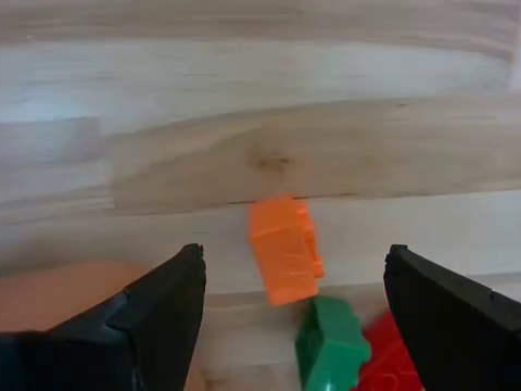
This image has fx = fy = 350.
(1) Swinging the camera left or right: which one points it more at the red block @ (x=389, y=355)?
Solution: Right
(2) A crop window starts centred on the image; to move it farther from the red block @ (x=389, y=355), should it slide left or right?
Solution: Left
